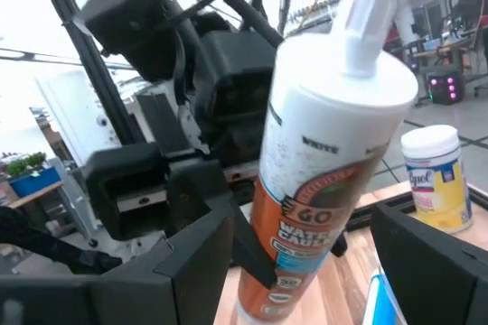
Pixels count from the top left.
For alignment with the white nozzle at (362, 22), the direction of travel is right.
